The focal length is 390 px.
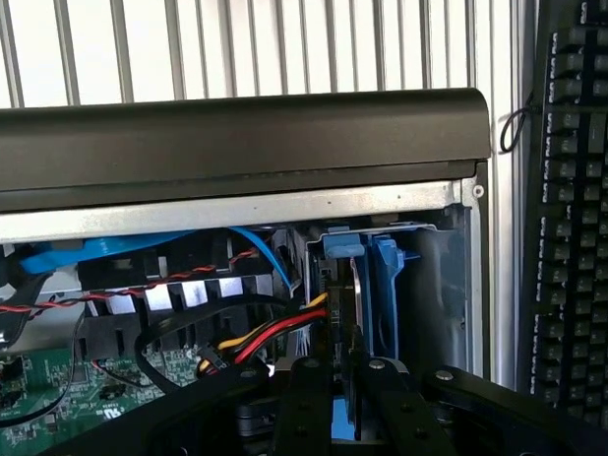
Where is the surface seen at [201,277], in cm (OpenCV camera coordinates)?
(-5.6, 2.7, 21.2)

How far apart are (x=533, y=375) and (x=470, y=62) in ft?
0.917

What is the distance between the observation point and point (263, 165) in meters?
0.145

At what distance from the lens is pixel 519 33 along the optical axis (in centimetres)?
33.1

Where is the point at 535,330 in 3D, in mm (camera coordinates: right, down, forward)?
(203, 90, 335)

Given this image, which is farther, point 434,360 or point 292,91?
point 292,91

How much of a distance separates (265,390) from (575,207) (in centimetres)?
32.3

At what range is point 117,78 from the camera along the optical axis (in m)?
0.299

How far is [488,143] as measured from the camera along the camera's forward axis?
0.154 meters

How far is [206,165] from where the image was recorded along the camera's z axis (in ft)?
0.469

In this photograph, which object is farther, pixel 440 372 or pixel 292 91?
pixel 292 91

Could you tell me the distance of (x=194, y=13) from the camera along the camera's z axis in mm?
300

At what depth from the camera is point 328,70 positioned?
0.316 metres

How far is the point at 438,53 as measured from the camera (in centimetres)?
32.4

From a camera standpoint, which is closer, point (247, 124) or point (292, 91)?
point (247, 124)

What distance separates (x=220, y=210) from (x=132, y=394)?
23.3cm

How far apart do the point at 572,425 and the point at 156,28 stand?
1.111ft

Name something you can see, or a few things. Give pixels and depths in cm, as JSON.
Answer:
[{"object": "black keyboard", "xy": [581, 206], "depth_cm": 31.5}, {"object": "disk", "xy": [357, 313], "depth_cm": 18.2}]
